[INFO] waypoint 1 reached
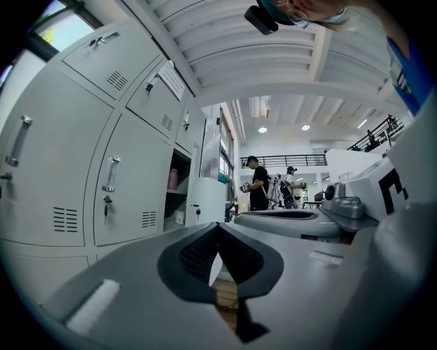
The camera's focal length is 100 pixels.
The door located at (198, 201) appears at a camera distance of 0.75 m.
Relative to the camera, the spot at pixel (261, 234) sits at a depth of 0.07 m.
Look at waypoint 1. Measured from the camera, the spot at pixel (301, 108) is 3.64 m away.
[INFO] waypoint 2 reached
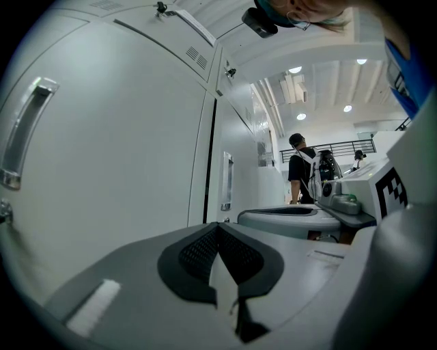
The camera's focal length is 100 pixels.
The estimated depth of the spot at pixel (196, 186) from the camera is 0.16 m.
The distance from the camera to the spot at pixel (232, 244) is 0.07 m.
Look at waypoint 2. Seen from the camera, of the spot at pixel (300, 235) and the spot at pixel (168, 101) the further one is the spot at pixel (168, 101).
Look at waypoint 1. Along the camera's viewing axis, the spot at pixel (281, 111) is 4.19 m out.
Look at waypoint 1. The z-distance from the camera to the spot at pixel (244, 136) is 5.92 m.
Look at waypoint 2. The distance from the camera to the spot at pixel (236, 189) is 0.26 m.
